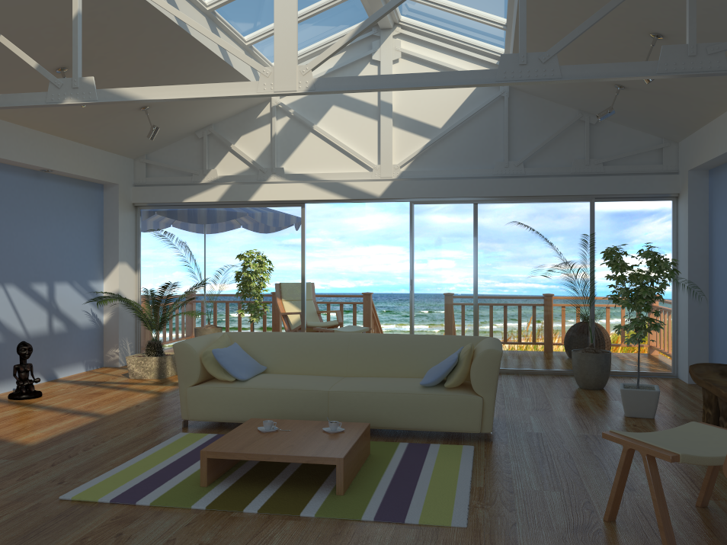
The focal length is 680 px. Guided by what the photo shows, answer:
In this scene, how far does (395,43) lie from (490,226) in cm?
240

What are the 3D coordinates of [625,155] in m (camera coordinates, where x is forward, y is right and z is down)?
(7.38, 2.87, -1.28)

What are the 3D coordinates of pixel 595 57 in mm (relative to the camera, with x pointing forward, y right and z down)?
(5715, 1973, -1827)

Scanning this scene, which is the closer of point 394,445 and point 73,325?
point 394,445

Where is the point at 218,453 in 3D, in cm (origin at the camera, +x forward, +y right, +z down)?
(368, -79, 98)

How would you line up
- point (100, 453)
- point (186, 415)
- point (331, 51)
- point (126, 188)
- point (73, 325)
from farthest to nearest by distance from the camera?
point (126, 188) > point (73, 325) > point (186, 415) > point (100, 453) > point (331, 51)

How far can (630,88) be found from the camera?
20.2 ft

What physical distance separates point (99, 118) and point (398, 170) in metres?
3.27

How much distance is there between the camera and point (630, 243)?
24.4 ft

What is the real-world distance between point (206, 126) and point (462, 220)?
333 centimetres

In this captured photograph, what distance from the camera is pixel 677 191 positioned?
7.24 metres

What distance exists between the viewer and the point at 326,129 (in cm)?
806

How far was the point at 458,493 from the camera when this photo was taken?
11.8 feet

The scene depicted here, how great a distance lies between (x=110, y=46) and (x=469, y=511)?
4642mm

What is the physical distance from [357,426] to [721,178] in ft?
15.1

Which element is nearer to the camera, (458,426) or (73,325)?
(458,426)

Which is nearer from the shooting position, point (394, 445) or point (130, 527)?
point (130, 527)

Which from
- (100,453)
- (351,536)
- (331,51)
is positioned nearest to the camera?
(351,536)

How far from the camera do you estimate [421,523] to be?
3188 millimetres

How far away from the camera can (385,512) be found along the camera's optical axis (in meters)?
3.31

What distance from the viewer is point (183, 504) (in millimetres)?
3433

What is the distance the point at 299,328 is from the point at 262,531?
5095 mm

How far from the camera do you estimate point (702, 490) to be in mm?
3385
